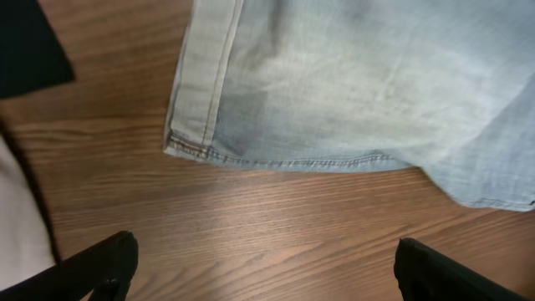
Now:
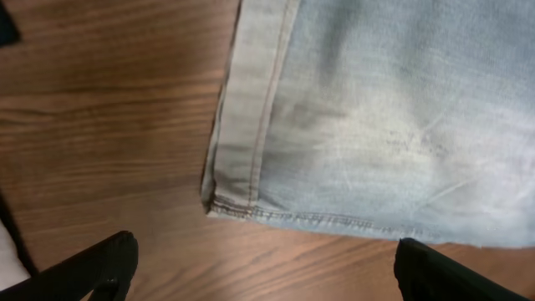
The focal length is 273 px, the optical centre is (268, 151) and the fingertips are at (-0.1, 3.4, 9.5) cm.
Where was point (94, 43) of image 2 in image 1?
[128, 82]
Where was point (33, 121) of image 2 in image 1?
[75, 140]
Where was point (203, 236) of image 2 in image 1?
[204, 238]
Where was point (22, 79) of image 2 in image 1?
[72, 108]
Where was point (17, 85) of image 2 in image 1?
[68, 112]
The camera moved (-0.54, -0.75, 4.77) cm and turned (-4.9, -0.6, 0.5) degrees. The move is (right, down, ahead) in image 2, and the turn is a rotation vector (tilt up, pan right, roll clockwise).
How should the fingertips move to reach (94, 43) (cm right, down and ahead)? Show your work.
Match in image 1: (128, 82)
Lens distortion: small
Corrected for the turn = (128, 82) rotated by (4.9, 0.6, -0.5) degrees = (127, 58)
Shift in x = 127 - 94 = 33 px
Pixels from centre = 127 - 268 = -141 px
Depth = (focal length * move right - pixels from centre * move ahead) / shift = (273 * (-0.54) - (-141) * 4.77) / 33 = (-147.42 - (-672.57)) / 33 = 525.15 / 33 = 15.9 cm
Right of the camera ≈ -10.3 cm
Down from the camera ≈ -6.4 cm
Offset = (right, down, depth) - fingertips = (-10.3, -6.4, 15.9) - (-0.1, 3.4, 9.5) = (-10.2, -9.8, 6.4) cm
Is that point where the fingertips would close? no
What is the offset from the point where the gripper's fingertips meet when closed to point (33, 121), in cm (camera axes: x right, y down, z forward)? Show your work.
Match in image 1: (75, 140)
Lens distortion: small
Corrected for the turn = (75, 140) rotated by (4.9, 0.6, -0.5) degrees = (78, 118)
Shift in x = 78 - 33 = 45 px
Pixels from centre = 78 - 268 = -190 px
Depth = (focal length * move right - pixels from centre * move ahead) / shift = (273 * (-0.54) - (-190) * 4.77) / 45 = (-147.42 - (-906.3)) / 45 = 758.88 / 45 = 16.9 cm
Right of the camera ≈ -14.8 cm
Down from the camera ≈ -1.9 cm
Offset = (right, down, depth) - fingertips = (-14.8, -1.9, 16.9) - (-0.1, 3.4, 9.5) = (-14.7, -5.3, 7.4) cm
Is that point where the fingertips would close? no
